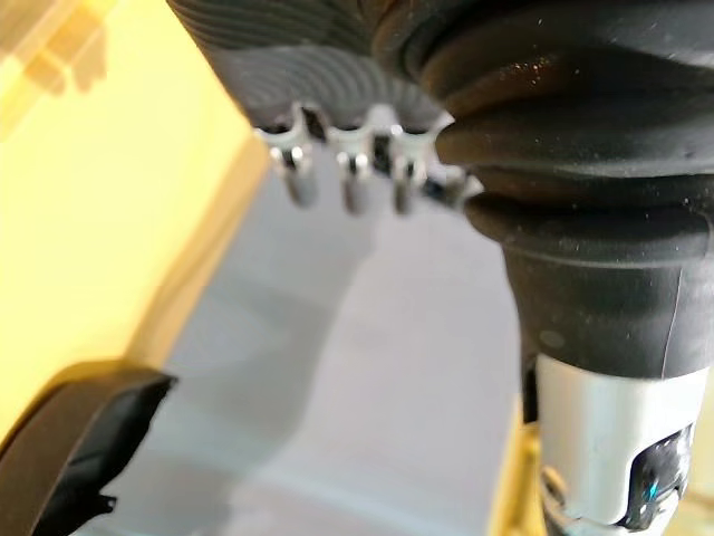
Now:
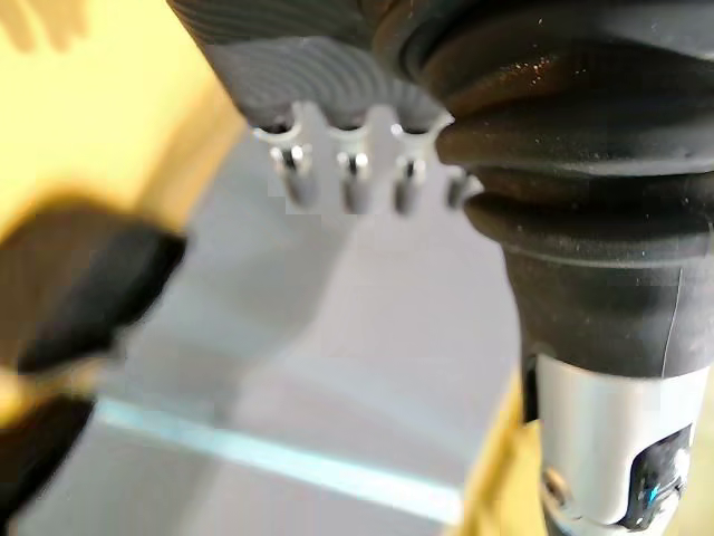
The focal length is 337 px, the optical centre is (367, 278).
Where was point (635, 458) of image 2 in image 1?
on the gripper
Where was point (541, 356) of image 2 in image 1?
on the gripper
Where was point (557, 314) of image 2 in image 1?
on the gripper
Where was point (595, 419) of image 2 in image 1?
on the gripper
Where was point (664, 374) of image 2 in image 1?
on the gripper
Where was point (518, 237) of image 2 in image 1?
on the gripper
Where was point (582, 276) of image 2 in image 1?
on the gripper
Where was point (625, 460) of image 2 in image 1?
on the gripper
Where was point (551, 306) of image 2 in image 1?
on the gripper
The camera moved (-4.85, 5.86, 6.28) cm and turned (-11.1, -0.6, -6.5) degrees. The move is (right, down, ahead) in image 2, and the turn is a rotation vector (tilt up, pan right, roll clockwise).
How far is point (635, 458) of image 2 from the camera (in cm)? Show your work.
Same point in image 1: it moves with the camera, so can't triangulate
Depth by eye ≈ 6.3 cm
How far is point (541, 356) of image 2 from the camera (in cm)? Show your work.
Same point in image 1: it moves with the camera, so can't triangulate
Depth by eye ≈ 7.0 cm
